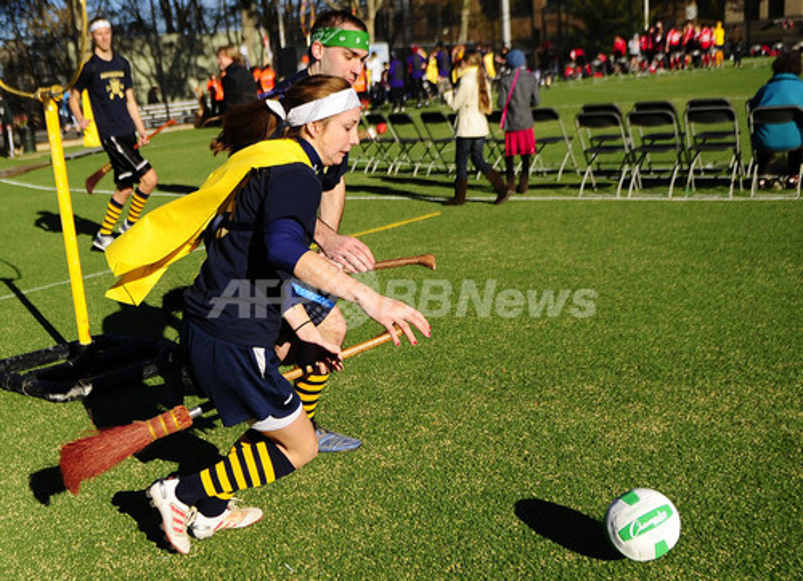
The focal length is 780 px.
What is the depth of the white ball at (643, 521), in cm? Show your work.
Endpoints: (605, 525), (681, 525)
True size ≈ 29.7 cm
Size in the image = 681 - 605 = 76 px
Depth = focal length × true size / size in the image = 780 × 29.7 / 76 = 304.8 cm
